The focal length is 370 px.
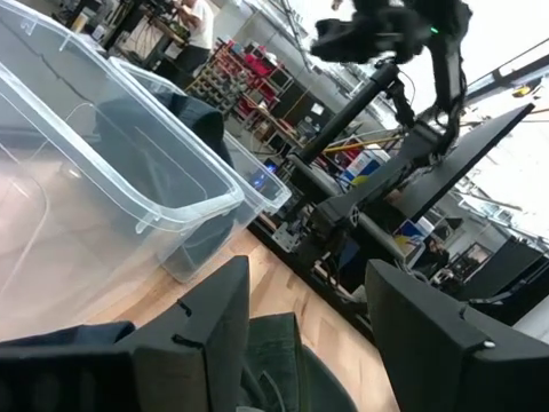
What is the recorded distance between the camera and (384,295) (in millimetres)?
90

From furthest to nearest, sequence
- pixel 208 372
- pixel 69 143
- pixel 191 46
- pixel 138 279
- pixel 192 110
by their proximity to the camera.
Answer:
pixel 191 46
pixel 192 110
pixel 138 279
pixel 69 143
pixel 208 372

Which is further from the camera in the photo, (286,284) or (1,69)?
(286,284)

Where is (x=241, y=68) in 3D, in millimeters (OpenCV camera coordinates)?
(-391, -1655, 4459)

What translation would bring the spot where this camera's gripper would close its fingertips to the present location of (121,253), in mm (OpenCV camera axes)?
(-110, 11, 130)

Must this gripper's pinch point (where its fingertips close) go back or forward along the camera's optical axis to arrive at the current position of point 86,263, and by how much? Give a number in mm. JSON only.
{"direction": "forward", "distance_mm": 138}

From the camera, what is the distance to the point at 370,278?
10.2cm

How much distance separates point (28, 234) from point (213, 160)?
20.5 cm

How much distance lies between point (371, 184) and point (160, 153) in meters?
0.467

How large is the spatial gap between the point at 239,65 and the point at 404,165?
4099mm

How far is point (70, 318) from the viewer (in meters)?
0.278

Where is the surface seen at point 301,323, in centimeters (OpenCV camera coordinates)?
(4.3, 18.7, 58.7)

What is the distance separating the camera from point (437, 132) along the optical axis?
73.9cm

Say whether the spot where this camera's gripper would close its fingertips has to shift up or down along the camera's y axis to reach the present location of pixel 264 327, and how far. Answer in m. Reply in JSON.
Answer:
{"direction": "down", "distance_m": 0.114}

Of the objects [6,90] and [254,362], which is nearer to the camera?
[6,90]

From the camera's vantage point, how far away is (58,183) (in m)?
0.232

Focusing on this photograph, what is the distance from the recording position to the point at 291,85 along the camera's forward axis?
14.609 ft

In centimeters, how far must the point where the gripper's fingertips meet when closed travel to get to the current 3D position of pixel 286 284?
58.2

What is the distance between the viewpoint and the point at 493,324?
0.067 m

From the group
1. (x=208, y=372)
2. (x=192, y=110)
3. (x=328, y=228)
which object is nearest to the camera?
(x=208, y=372)

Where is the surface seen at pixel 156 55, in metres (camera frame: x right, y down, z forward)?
(-1.196, -1.520, 3.752)

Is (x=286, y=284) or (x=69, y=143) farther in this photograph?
(x=286, y=284)

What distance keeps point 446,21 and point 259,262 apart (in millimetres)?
493

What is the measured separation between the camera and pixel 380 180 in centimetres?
75.7

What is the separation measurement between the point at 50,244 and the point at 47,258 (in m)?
0.011

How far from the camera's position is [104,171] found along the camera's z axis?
218mm

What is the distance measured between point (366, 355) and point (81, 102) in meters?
0.602
